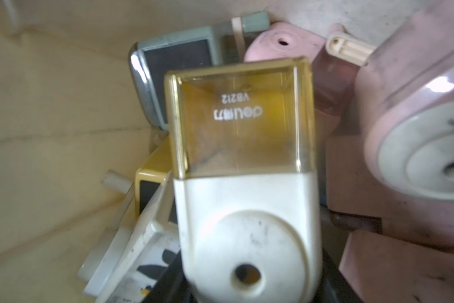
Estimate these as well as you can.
end effector tip to the yellow-topped sharpener at (243, 169) distance (mm): 52
